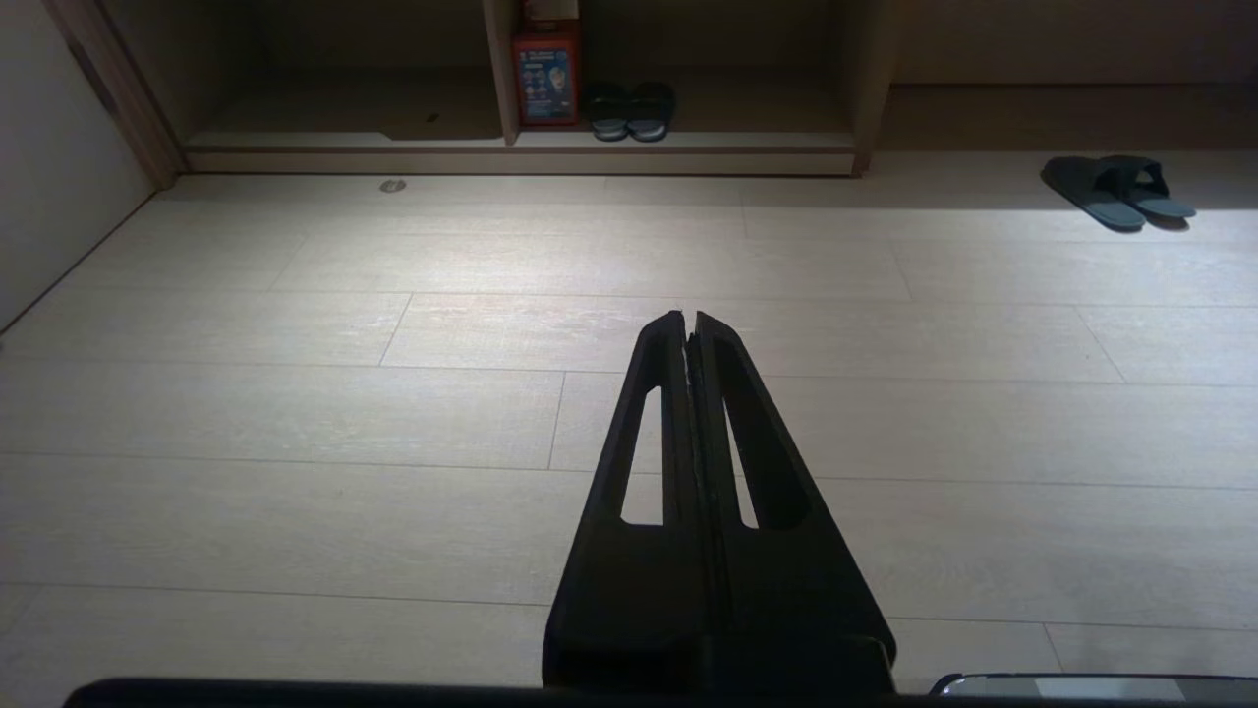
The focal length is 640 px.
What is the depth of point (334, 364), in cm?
107.1
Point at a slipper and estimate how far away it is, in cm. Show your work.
Location: (1085, 178)
Edges: (1058, 157), (1145, 220)
Size in pixels = sqrt((1145 - 1058)**2 + (220 - 157)**2) = 107 px
Actual size ~ 23.5 cm
Depth = focal length * actual size / size in pixels = 640 * 23.5 / 107 = 140.6 cm
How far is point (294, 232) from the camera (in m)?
1.355
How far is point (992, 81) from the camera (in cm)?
181.1
